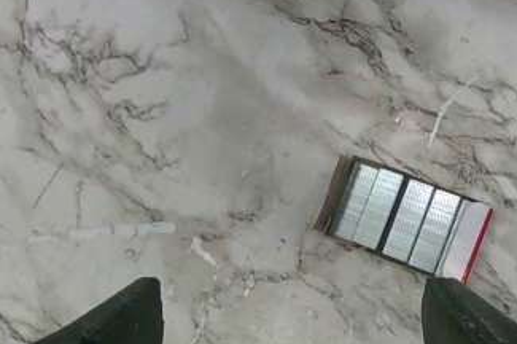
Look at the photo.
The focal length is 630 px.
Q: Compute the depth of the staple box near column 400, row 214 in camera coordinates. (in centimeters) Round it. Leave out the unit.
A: 28
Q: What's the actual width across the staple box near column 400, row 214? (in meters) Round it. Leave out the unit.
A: 0.04
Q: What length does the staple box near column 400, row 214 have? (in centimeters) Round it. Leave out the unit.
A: 7
